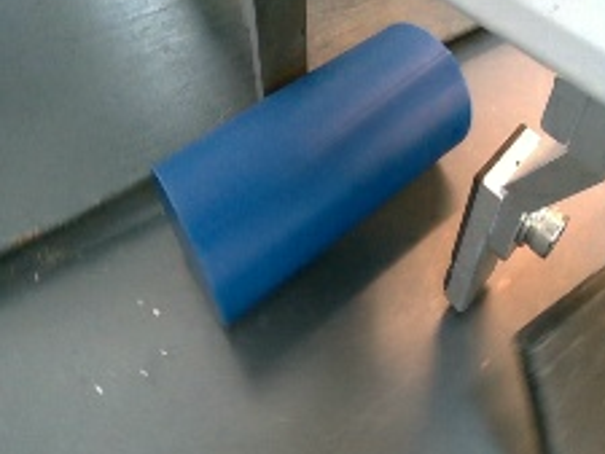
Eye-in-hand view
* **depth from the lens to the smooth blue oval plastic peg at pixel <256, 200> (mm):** 122
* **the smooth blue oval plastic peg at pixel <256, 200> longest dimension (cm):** 9.8
